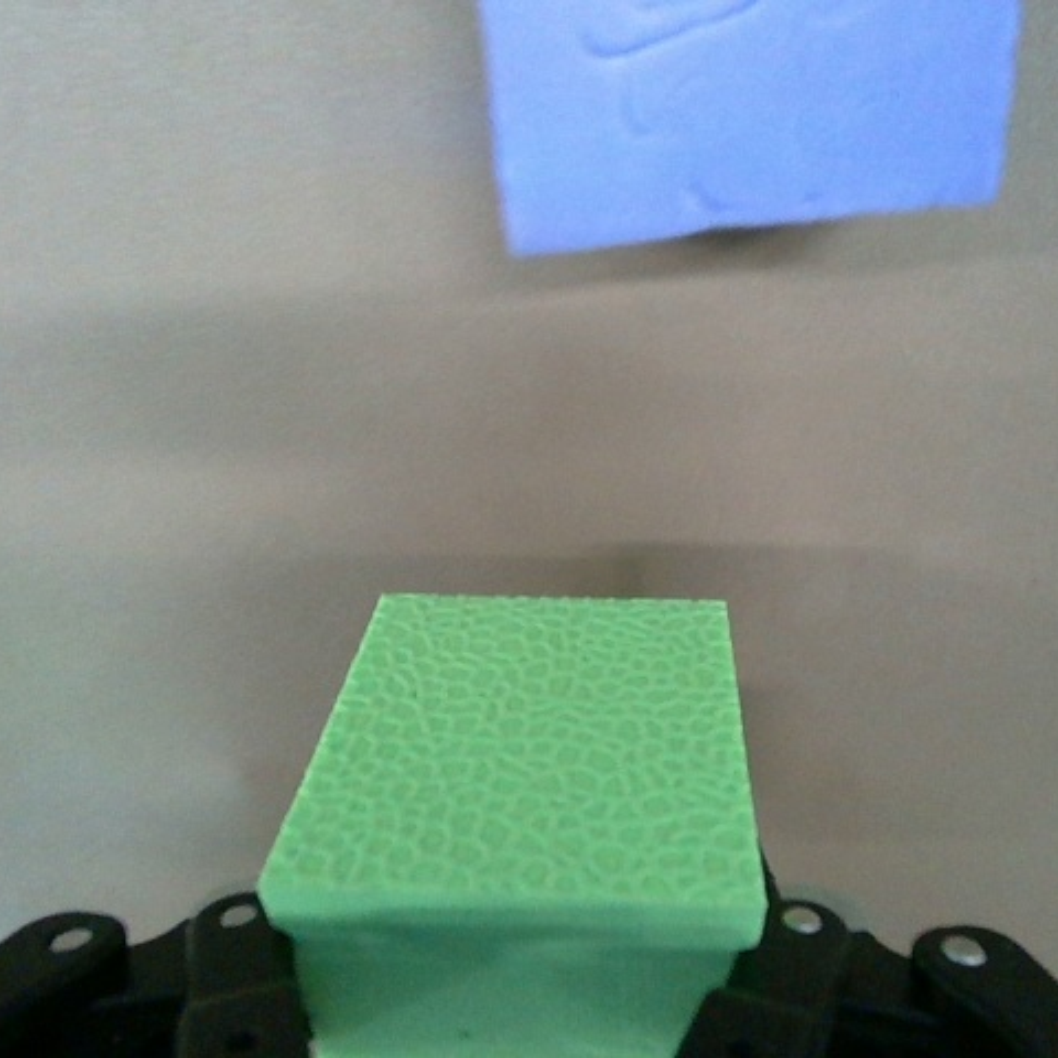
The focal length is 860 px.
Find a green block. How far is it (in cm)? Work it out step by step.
Location: (512, 869)
Edge pixels: (283, 826), (754, 826)
Apparent span = 754 - 283 = 471 px
Real span ≈ 5.9 cm
Distance = focal length × real span / apparent span = 860 × 5.9 / 471 = 10.8 cm
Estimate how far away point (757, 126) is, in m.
0.111
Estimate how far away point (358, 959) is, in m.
0.102
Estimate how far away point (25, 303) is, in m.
0.178
